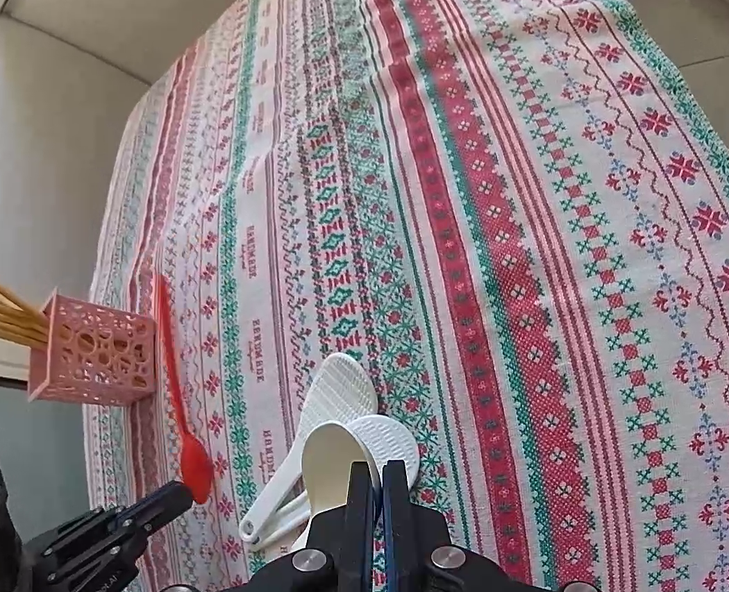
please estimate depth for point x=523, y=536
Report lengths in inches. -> About 6.0 inches from the camera.
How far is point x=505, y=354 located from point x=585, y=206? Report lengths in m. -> Around 0.081 metres.
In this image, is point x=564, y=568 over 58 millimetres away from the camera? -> yes
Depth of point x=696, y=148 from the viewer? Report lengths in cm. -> It's 15.1 centimetres away.
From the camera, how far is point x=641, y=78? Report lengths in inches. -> About 6.8 inches.
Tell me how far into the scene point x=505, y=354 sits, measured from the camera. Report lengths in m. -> I'd say 0.183 metres.
